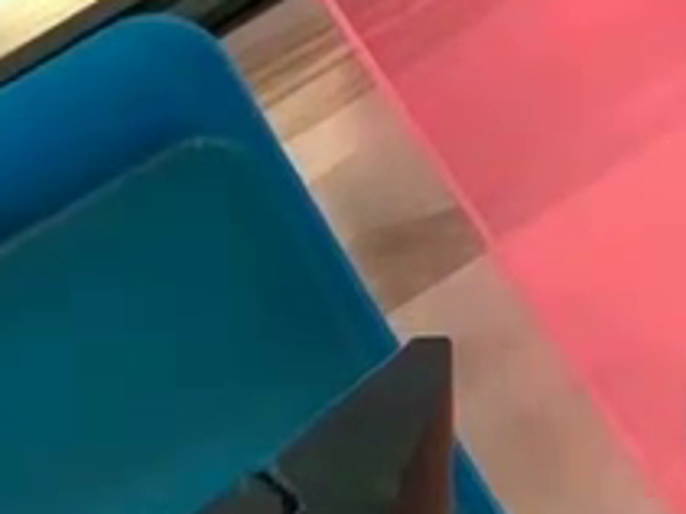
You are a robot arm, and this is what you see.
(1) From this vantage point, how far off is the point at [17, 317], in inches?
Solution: Around 12.1 inches
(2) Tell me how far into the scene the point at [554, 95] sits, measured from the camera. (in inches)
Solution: Around 11.8 inches
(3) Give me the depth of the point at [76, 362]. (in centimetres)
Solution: Around 30.5 centimetres
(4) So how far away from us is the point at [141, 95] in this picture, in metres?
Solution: Around 0.278 metres
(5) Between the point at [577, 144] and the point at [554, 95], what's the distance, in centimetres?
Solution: Around 1.6 centimetres
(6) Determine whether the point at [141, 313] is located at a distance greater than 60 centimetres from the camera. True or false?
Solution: False
